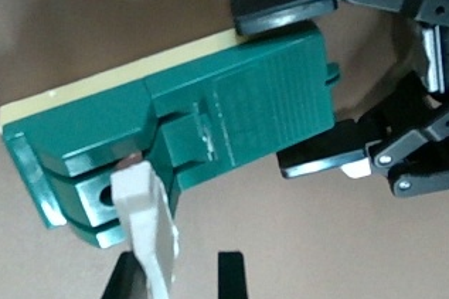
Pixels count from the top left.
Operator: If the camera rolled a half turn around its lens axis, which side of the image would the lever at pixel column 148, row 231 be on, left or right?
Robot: right
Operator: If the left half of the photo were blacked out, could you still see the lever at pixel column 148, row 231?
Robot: no
